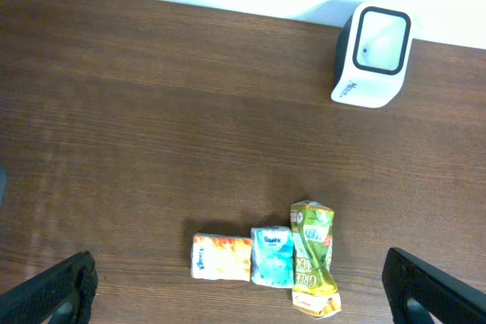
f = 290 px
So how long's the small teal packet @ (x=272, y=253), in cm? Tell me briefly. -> Somewhere around 7.3 centimeters.
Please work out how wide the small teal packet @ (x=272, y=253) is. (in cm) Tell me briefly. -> 5.0 centimeters wide.
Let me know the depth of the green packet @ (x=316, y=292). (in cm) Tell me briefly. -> Maybe 34.8 centimeters.
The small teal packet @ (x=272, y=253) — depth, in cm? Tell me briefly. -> The depth is 36.7 centimeters.
